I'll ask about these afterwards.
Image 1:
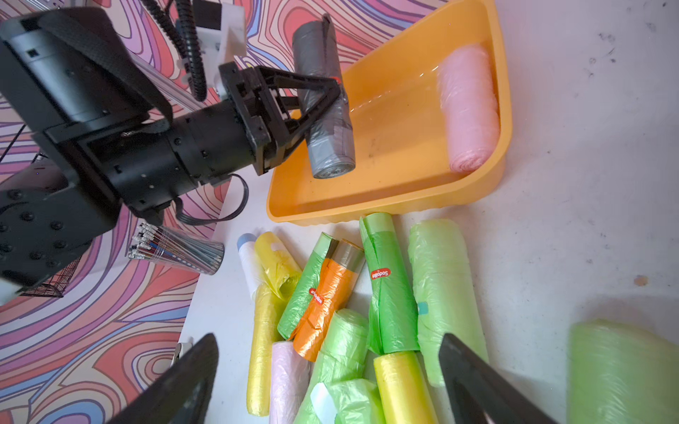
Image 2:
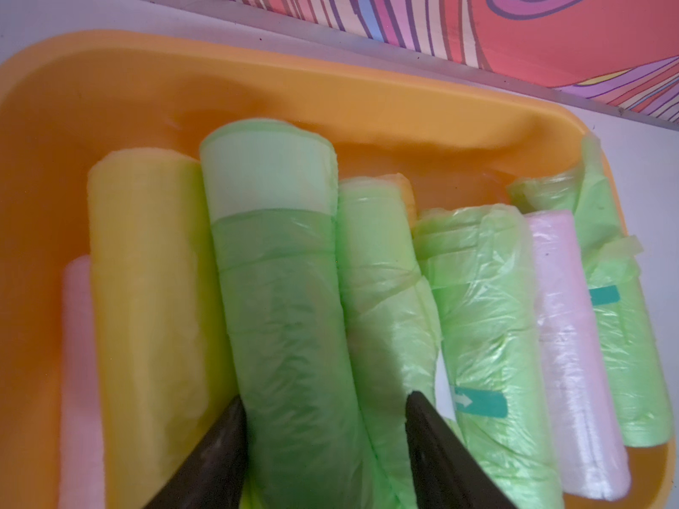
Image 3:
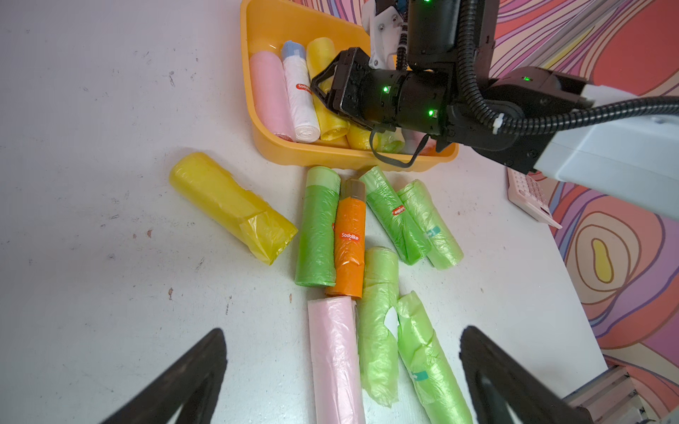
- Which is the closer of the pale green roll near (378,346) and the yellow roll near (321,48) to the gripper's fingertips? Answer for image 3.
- the pale green roll
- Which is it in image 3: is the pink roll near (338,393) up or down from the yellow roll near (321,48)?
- down
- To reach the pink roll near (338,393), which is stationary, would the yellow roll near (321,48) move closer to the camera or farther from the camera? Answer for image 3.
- closer
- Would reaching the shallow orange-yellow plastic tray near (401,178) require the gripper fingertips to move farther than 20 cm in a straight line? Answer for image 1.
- yes
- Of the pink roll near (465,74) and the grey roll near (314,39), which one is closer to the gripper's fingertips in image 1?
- the grey roll
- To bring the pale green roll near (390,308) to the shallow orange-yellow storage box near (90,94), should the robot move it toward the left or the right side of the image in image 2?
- left
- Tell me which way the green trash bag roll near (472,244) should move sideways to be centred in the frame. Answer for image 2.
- left
